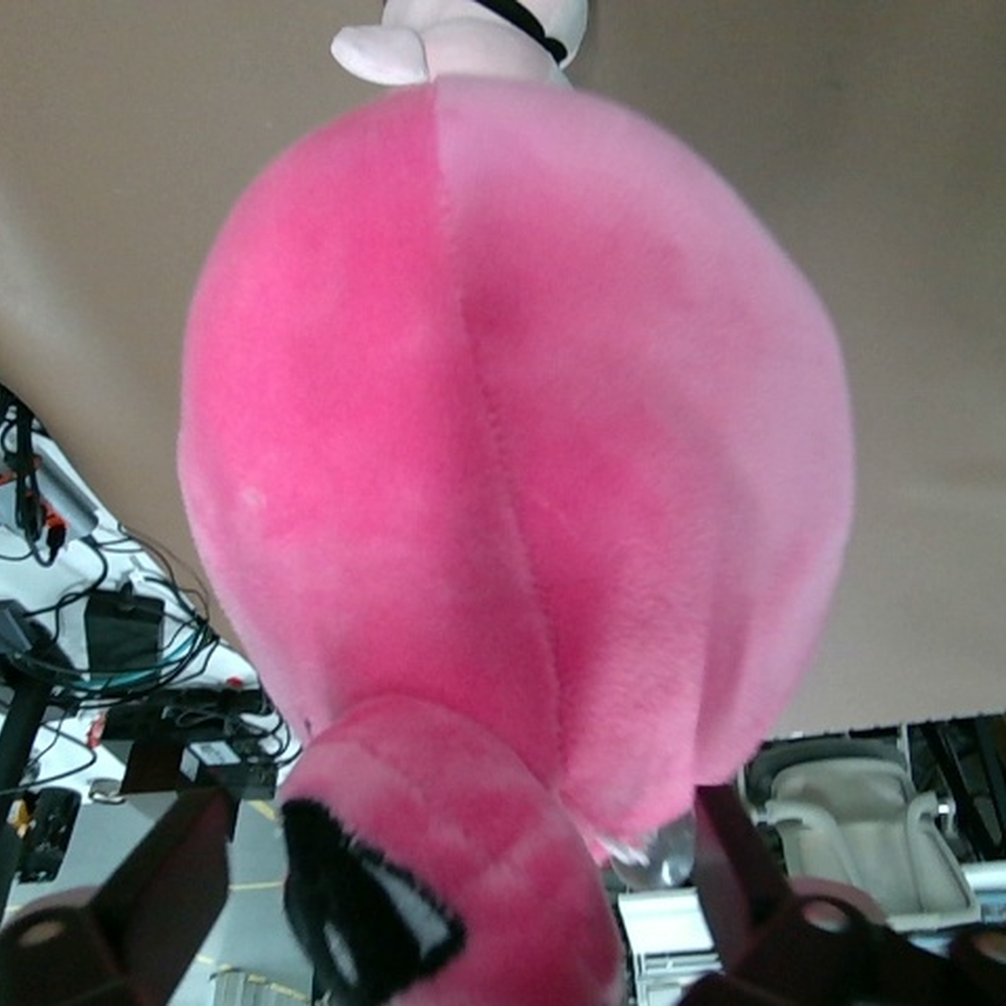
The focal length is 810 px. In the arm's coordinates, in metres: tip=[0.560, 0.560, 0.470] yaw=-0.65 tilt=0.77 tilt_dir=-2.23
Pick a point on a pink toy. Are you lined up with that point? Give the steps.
Pink toy: pixel (516, 466)
Where the gripper would land if it went straight down: (482, 77)
Offset right in the picture: about 0.012 m
Offset up in the picture: about 0.057 m (measured parallel to the ground, though from here the point appears below the landing spot)
Picture right, in the arm's axes = (cos(yaw), sin(yaw)) = (cos(-0.65), sin(-0.65)) = (0.796, -0.605)
Picture up, in the arm's axes = (-sin(yaw), cos(yaw)) = (0.605, 0.796)
Move = offset right * picture right + offset up * picture up = 0.012 * (0.796, -0.605) + 0.057 * (0.605, 0.796) = (0.044, 0.038) m
Goal = tip + move = (0.560, 0.560) + (0.044, 0.038) = (0.604, 0.598) m
Length of the move = sqrt(0.044^2 + 0.038^2) = 0.058 m
Lined up (within 0.02 m)? 0.058 >= 0.02, so no
